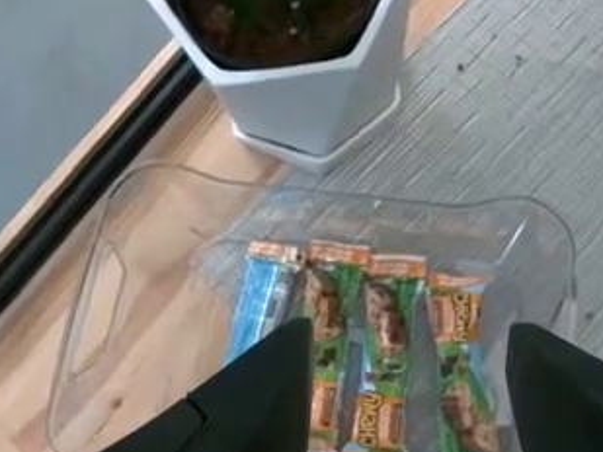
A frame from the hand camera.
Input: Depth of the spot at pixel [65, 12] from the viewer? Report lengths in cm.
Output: about 165.9 centimeters
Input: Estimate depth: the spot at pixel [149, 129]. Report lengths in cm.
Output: about 49.9 centimeters
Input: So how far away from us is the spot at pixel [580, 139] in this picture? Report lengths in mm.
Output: about 433 millimeters
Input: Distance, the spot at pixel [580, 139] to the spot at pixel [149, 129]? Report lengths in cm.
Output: about 32.0 centimeters
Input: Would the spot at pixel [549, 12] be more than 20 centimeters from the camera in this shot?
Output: yes
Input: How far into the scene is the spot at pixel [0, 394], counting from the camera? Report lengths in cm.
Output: about 47.1 centimeters
